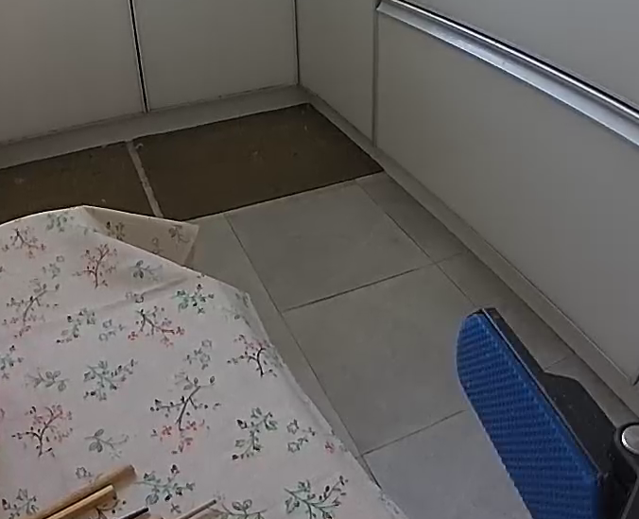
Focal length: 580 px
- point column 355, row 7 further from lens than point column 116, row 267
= yes
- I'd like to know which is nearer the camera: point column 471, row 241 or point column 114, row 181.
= point column 471, row 241
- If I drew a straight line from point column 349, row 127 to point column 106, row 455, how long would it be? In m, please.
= 1.075
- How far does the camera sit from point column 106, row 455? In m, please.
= 0.430
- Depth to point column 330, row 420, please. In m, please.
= 0.780
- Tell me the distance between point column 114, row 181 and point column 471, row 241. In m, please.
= 0.774
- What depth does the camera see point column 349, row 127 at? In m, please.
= 1.364
